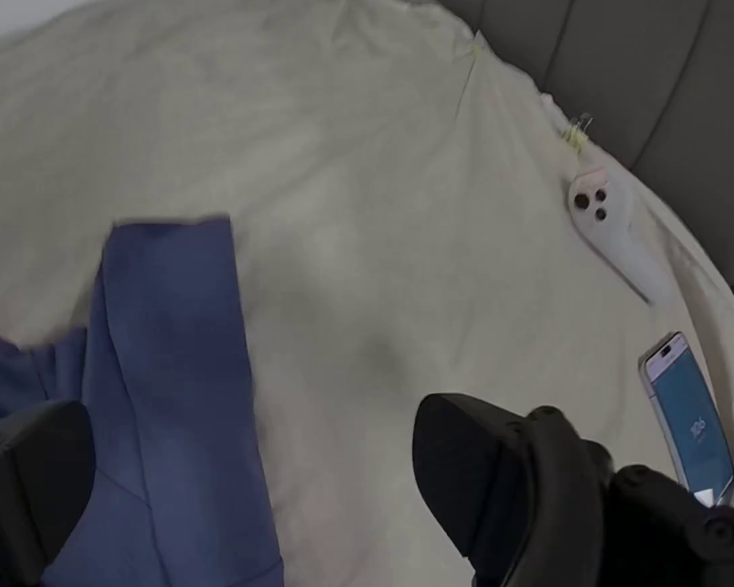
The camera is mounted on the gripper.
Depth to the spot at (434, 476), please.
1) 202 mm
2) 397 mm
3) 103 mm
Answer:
3
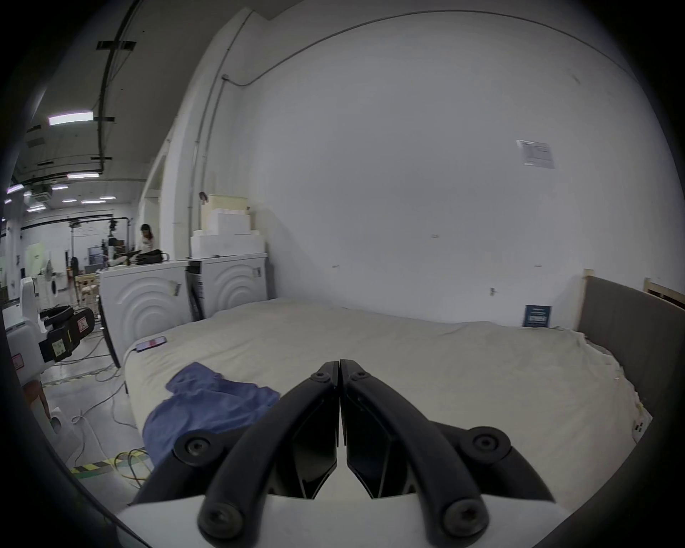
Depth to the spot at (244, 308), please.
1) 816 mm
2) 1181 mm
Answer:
2
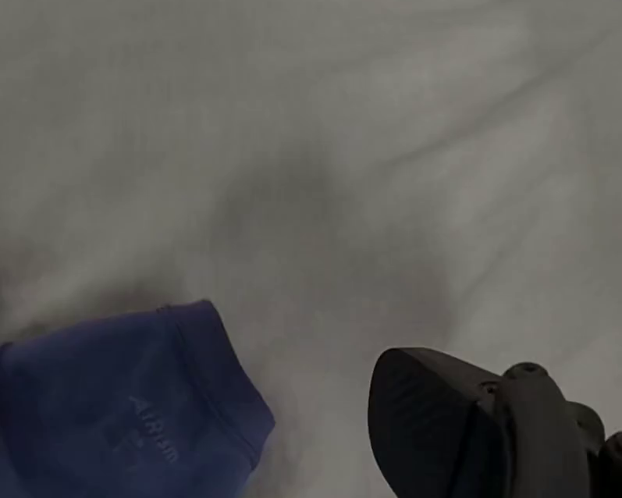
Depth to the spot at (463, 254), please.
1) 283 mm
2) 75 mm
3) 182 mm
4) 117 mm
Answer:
3
